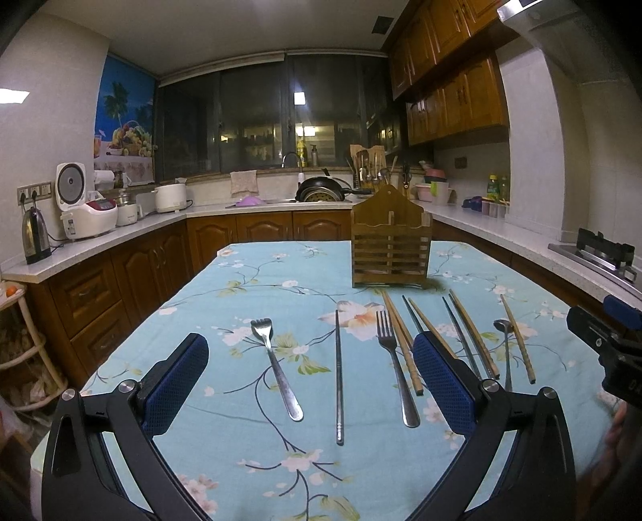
the spot at pixel x=301, y=93 distance from lens - 1.8 meters
the spot at pixel x=197, y=410 depth from viewpoint - 0.2 meters
the spot at pixel x=400, y=380 vs the spot at pixel x=179, y=108 nearer camera - the spot at pixel x=400, y=380
